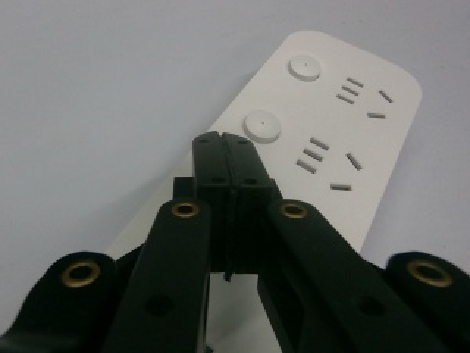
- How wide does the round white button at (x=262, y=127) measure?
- 14 millimetres
